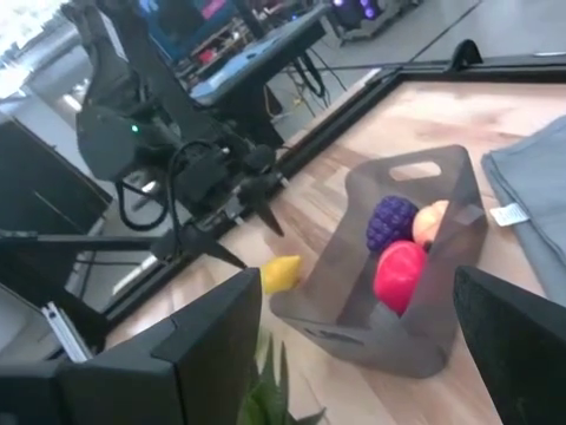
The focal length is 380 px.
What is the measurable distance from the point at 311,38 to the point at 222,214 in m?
0.729

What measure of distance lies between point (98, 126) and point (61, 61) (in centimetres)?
486.7

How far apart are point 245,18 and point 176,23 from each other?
28.7 centimetres

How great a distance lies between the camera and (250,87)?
108.5 centimetres

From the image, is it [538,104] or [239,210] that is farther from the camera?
[239,210]

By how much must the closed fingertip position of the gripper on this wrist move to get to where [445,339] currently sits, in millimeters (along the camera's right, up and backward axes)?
(99, -76, -166)

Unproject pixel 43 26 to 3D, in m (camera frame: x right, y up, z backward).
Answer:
(-2.521, 1.964, -4.298)

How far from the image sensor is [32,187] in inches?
161.77

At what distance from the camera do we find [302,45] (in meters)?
1.153

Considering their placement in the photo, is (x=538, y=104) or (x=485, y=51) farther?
(x=485, y=51)

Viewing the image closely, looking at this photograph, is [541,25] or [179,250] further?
[541,25]

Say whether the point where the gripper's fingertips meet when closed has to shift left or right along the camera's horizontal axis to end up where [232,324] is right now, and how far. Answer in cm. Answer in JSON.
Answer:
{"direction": "left", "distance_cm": 3.2}

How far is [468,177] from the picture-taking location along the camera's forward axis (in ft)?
1.029

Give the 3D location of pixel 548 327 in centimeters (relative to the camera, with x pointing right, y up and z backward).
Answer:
(4.7, -2.0, -6.3)

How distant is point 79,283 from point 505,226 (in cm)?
425.1

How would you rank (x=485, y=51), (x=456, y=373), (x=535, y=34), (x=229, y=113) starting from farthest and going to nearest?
(x=485, y=51), (x=535, y=34), (x=229, y=113), (x=456, y=373)

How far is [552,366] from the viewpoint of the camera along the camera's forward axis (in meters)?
0.062

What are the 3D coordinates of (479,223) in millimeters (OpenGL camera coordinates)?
(177, -10, -329)

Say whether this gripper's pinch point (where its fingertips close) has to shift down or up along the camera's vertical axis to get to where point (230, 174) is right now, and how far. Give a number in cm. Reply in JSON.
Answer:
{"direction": "up", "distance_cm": 6.4}

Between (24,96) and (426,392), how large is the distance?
205.68 inches

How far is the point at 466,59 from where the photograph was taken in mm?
595

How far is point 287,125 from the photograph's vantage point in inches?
140.90

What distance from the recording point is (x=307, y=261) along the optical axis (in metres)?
0.491

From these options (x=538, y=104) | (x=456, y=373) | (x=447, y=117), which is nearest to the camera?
(x=456, y=373)

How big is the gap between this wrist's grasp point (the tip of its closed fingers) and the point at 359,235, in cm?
31.4

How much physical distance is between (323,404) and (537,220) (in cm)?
24.1

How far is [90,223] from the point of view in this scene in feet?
14.734
